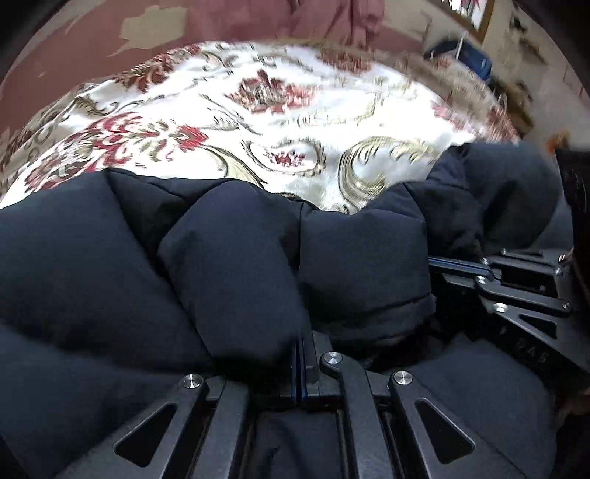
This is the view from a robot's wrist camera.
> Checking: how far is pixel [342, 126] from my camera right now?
19.2 cm
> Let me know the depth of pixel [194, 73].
28.0 cm
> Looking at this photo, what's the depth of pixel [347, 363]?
7.6 cm
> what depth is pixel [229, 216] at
9.7 cm
